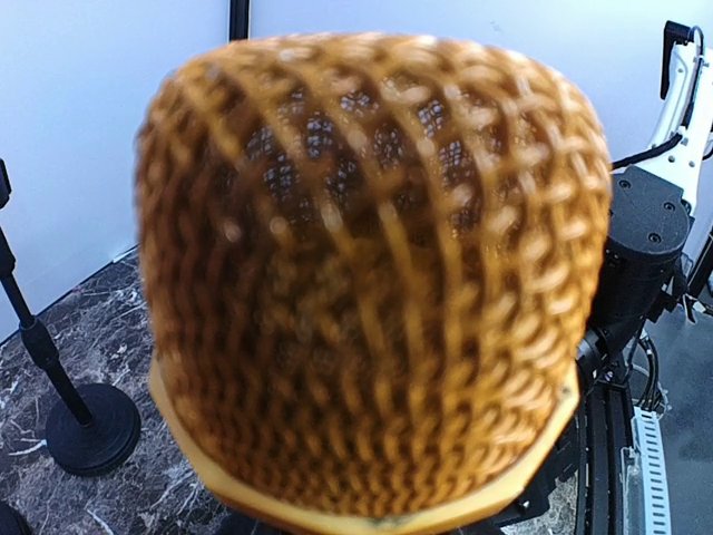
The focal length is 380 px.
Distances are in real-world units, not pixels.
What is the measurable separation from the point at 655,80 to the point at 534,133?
69.0cm

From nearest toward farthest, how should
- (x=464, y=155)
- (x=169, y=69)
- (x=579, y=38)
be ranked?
(x=464, y=155) < (x=579, y=38) < (x=169, y=69)

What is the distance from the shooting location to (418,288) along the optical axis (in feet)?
0.146

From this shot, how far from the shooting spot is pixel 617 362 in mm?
425

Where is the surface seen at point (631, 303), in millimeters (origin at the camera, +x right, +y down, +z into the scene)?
(147, 18, 160)

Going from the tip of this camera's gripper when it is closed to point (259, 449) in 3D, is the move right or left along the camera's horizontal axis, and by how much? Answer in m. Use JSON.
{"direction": "left", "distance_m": 0.016}

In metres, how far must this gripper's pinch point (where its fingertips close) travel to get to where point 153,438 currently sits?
0.318

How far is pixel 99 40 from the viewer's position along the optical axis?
412mm

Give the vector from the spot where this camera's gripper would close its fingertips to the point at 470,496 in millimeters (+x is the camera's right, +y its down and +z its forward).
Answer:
(20, -14, -35)

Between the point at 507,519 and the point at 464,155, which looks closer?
the point at 464,155

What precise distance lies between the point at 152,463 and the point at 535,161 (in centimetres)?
38.1

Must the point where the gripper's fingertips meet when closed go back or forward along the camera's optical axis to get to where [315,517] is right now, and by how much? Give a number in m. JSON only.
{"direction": "back", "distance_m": 0.036}

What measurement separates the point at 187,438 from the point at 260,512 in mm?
19

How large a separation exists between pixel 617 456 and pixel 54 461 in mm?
595

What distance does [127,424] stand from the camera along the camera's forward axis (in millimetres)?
310

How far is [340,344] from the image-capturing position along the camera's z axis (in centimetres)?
4.7

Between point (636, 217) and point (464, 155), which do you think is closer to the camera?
point (464, 155)

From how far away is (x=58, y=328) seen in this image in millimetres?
415

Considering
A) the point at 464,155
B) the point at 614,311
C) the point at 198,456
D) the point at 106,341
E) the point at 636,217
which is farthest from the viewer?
the point at 106,341

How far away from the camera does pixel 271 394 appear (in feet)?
0.166

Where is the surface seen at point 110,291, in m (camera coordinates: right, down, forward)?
(-0.349, 0.033, 0.492)

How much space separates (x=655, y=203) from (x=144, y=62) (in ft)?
2.245

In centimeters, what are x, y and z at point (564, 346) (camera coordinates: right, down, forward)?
(3.4, 1.2, 5.3)

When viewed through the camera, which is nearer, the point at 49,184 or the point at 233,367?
the point at 233,367

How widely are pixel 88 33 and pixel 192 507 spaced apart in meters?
0.607

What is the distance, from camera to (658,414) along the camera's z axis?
0.358 m

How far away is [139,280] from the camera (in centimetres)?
52.0
